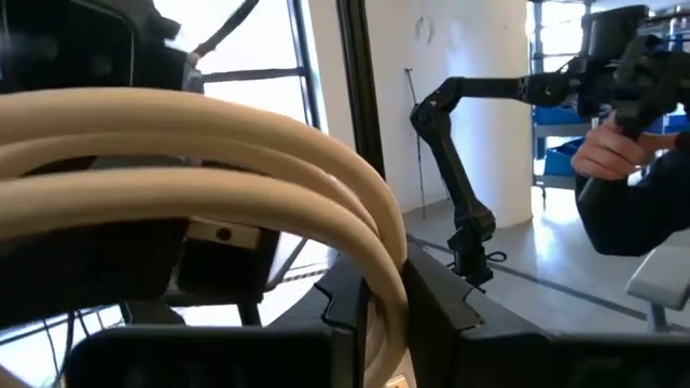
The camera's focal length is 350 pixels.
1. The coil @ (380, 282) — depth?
0.08 m
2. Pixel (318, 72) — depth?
3.16 m
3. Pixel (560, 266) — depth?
2.47 m
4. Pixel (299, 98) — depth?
3.60 m
